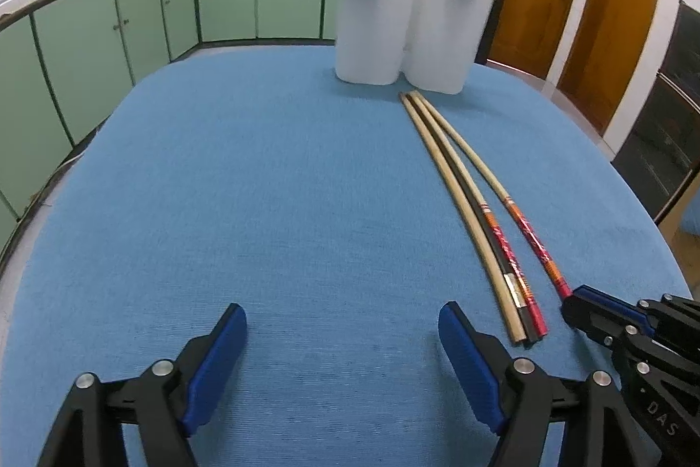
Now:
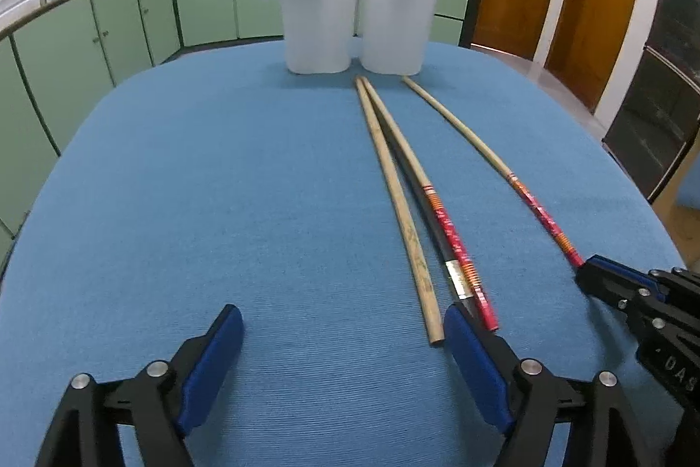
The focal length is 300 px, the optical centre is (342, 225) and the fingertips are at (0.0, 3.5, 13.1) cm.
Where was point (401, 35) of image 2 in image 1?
[449, 55]
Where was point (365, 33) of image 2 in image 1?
[414, 49]
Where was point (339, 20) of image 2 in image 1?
[394, 35]
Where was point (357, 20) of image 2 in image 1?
[409, 35]
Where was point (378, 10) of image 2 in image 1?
[431, 28]
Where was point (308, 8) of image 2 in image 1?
[366, 20]
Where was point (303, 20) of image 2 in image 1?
[359, 31]
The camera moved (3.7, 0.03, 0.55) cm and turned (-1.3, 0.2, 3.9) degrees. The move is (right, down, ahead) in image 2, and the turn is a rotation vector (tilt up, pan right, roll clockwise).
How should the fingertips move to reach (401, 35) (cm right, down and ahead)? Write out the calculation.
In image 1: (449, 55)
Lens distortion: too large to triangulate
Estimated depth ~ 23.6 cm
Right of the camera ~ 5.5 cm
Down from the camera ~ -17.7 cm
Offset = (right, down, depth) - fingertips = (5.5, -17.7, 23.6) - (0.0, 3.5, 13.1) = (5.5, -21.2, 10.5) cm
Between the fingers? no
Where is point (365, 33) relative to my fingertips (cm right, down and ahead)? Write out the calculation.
In image 1: (414, 49)
Lens distortion: too large to triangulate
Estimated depth ~ 24.4 cm
Right of the camera ~ 2.2 cm
Down from the camera ~ -18.3 cm
Offset = (right, down, depth) - fingertips = (2.2, -18.3, 24.4) - (0.0, 3.5, 13.1) = (2.2, -21.8, 11.3) cm
Between the fingers? no
